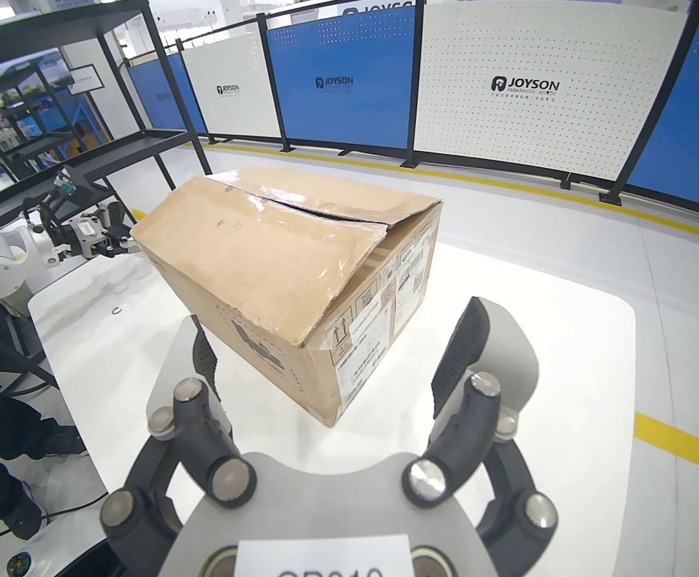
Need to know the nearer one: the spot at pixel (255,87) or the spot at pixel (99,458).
the spot at pixel (99,458)
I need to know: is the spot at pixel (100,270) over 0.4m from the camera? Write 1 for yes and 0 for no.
1
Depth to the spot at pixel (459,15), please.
1.53m
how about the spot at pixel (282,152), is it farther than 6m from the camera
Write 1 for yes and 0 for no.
0
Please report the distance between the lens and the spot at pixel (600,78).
1.35m
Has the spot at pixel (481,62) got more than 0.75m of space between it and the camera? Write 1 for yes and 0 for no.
1
